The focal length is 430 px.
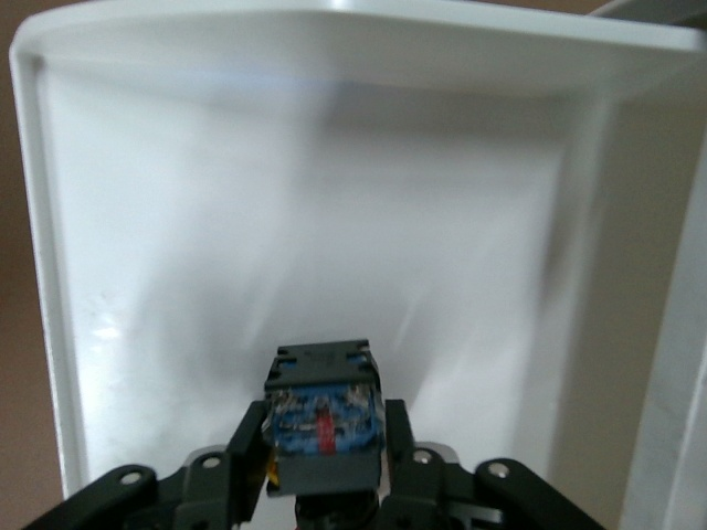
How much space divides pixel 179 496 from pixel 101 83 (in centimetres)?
11.9

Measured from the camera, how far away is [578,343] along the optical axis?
0.605 feet

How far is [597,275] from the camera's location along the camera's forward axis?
175 mm

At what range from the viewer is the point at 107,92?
12.8 centimetres

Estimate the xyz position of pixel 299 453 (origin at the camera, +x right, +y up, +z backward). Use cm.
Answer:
(-1.6, -5.4, -12.4)

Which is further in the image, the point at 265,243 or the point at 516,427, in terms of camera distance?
the point at 516,427

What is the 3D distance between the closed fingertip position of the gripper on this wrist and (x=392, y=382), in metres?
0.031

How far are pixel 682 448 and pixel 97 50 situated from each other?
0.187m

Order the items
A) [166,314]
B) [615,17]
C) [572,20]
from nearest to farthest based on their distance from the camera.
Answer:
[572,20]
[615,17]
[166,314]

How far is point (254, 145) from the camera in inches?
5.65

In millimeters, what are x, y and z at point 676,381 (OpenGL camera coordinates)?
(82, -29, -108)

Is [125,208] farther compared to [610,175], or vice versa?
[610,175]

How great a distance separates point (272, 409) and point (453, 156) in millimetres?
107

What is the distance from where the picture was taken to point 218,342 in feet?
0.517

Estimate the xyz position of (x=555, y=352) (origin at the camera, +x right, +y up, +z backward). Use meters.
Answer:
(0.087, -0.038, -0.186)

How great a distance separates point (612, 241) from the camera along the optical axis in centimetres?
16.8

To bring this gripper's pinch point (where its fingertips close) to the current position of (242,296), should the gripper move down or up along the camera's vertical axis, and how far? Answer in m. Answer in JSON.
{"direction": "up", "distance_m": 0.049}

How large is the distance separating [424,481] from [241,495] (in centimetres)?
5.3

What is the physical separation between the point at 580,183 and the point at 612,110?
2.8cm

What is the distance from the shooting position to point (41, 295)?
128 millimetres

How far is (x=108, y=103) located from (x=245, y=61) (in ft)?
0.148

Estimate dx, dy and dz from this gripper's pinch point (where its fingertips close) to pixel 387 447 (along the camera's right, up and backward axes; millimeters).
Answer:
(21, 3, 30)

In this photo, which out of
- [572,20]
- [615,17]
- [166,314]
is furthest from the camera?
[166,314]

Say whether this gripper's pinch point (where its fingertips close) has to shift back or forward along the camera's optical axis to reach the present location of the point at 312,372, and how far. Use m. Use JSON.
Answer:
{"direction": "back", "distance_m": 0.029}

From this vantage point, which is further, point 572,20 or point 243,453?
point 243,453

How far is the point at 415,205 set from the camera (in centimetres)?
15.9

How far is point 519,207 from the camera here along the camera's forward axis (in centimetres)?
16.6
